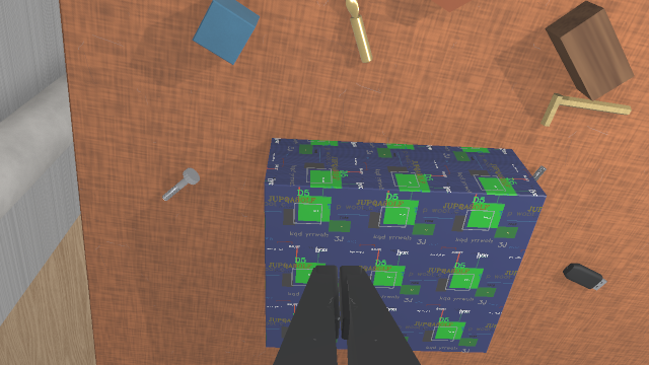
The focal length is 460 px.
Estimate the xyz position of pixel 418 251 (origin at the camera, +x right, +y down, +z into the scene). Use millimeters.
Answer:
(73, 54, 361)

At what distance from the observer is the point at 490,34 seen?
13.51 inches

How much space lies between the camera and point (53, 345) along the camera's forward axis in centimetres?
183.8

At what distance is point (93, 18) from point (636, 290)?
0.568 m

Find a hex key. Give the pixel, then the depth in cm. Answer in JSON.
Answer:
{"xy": [581, 104], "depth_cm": 36.7}

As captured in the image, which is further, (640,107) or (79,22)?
(640,107)

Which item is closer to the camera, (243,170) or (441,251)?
(441,251)

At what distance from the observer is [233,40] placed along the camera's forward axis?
0.311 m

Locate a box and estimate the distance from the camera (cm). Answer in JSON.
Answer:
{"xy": [402, 231], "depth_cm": 35.0}

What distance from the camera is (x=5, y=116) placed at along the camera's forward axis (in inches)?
28.00

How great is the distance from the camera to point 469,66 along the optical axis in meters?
0.356

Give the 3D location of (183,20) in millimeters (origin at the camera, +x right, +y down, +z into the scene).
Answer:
(-102, -116, 334)

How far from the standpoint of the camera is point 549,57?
35.3 cm

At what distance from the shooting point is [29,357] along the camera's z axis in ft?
6.151

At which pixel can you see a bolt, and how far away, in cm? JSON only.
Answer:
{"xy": [188, 178], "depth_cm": 39.0}

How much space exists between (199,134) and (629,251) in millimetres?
427

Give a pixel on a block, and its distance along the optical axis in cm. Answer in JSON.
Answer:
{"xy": [226, 28], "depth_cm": 30.7}

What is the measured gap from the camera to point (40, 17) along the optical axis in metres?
0.765

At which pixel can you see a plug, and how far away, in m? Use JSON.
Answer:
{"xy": [584, 276], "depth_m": 0.465}

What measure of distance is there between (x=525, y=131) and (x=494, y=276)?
12.3cm

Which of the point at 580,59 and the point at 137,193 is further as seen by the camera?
the point at 137,193

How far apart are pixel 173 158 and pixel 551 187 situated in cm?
33.3
